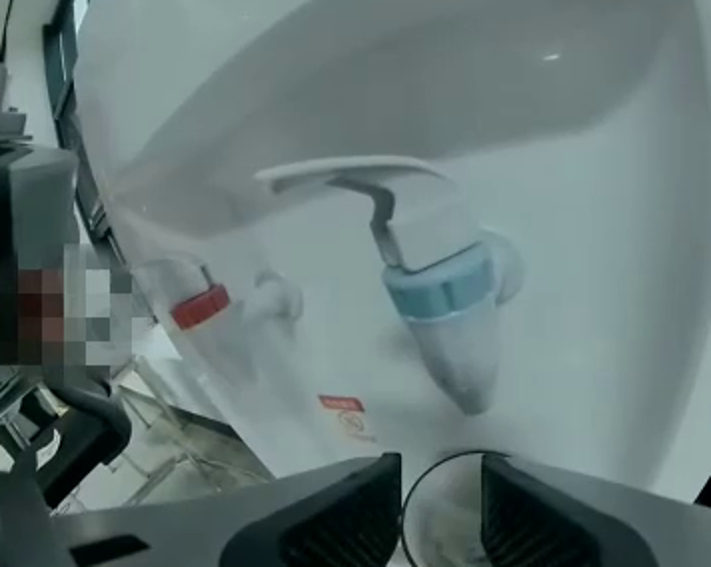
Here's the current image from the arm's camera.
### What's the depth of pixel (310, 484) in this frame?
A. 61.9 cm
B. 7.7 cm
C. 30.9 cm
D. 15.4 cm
B

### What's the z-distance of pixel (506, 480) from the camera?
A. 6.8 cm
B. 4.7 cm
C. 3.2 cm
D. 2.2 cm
A

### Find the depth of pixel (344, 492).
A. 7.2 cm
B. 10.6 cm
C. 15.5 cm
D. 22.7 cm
A

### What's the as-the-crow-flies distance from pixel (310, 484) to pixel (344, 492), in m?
0.011 m

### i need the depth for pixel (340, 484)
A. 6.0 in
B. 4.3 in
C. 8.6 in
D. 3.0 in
D

